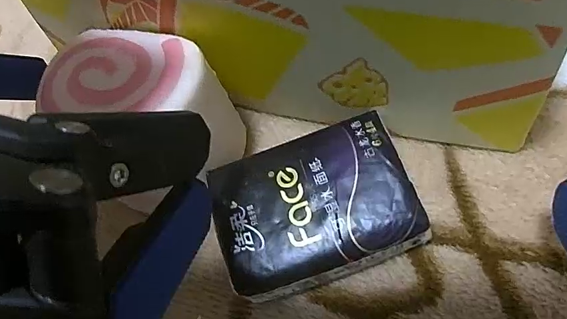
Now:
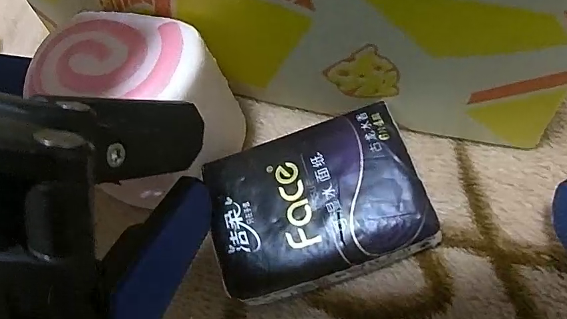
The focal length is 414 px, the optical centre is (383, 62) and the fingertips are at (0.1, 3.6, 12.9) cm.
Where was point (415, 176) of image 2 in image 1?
[406, 179]
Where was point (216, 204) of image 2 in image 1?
[219, 206]
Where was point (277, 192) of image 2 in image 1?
[279, 195]
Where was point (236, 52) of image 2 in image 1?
[236, 66]
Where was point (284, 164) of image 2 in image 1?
[284, 170]
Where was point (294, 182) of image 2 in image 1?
[295, 185]
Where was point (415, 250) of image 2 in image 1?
[407, 247]
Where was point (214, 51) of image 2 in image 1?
[214, 65]
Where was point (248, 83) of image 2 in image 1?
[248, 95]
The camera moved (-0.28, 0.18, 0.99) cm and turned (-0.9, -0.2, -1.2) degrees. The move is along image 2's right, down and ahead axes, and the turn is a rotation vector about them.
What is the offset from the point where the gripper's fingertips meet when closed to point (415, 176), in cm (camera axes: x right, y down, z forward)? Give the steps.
Same point in image 1: (406, 179)
Lens distortion: too large to triangulate
Estimated depth ≈ 11.4 cm
Right of the camera = (x - centre x) * depth / focal length = (415 - 383) * 11.4 / 414 = 0.9 cm
Down from the camera = (y - centre y) * depth / focal length = (176 - 62) * 11.4 / 414 = 3.1 cm
From the fingertips = (right, down, depth) - fingertips = (0.9, 3.1, 11.4) - (0.1, 3.6, 12.9) = (0.8, -0.5, -1.5) cm
If I closed now, would that point be between the fingertips? yes
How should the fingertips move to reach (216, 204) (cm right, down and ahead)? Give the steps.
Same point in image 1: (219, 206)
Lens distortion: too large to triangulate
Estimated depth ≈ 11.0 cm
Right of the camera ≈ -4.9 cm
Down from the camera ≈ 4.2 cm
From the fingertips = (right, down, depth) - fingertips = (-4.9, 4.2, 11.0) - (0.1, 3.6, 12.9) = (-5.0, 0.6, -1.9) cm
If I closed now, would that point be between the fingertips? no
